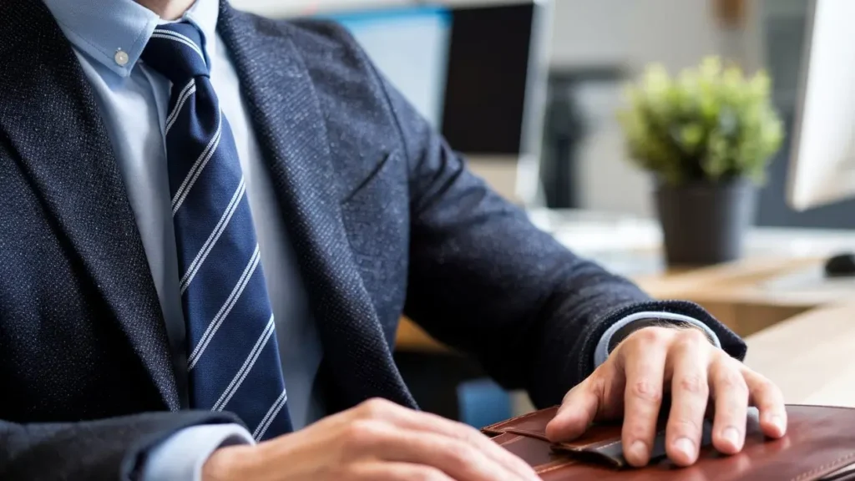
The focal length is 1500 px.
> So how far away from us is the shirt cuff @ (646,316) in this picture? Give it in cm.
114.1 cm
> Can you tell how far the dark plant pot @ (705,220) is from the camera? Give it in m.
1.825 m
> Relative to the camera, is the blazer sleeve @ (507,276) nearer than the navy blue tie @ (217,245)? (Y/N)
N
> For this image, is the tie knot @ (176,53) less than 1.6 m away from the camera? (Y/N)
Y
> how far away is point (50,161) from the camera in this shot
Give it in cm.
110.5 cm
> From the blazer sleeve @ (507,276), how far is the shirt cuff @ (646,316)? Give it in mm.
200 mm
